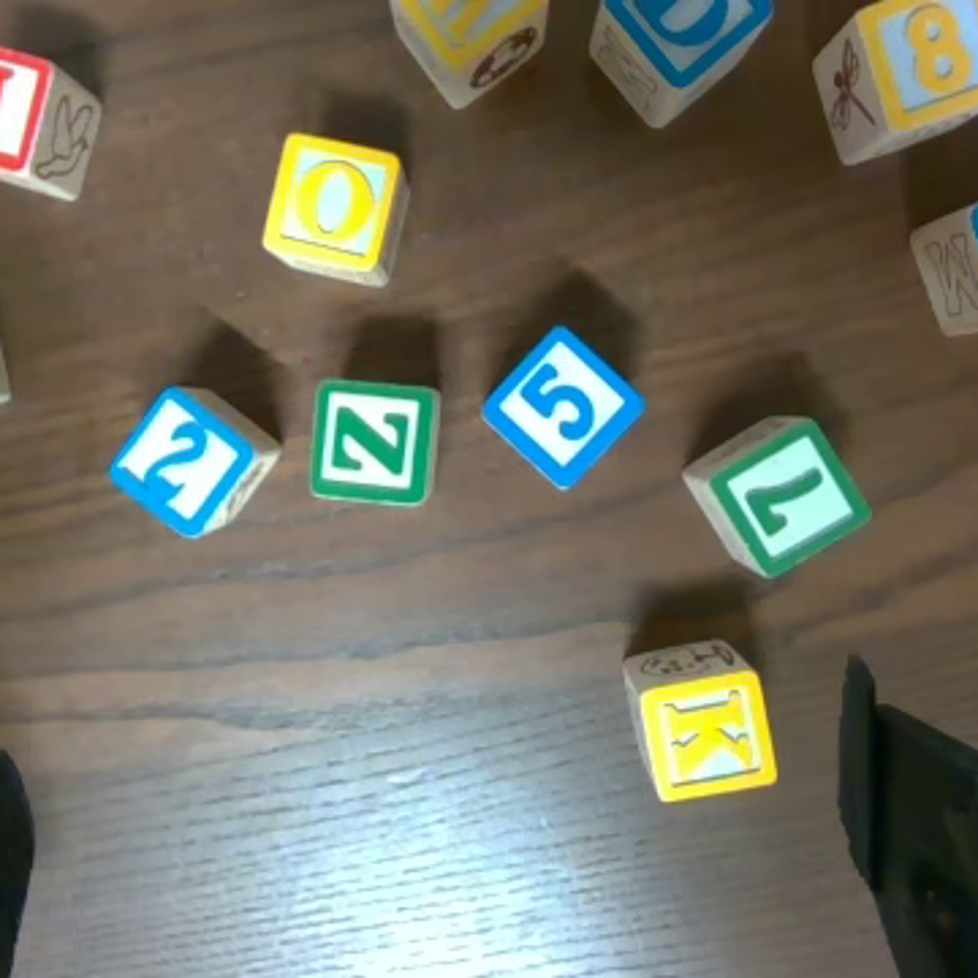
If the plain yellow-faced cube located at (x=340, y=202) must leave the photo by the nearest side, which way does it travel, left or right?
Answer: left
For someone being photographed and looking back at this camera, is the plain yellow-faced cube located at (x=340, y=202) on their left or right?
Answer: right
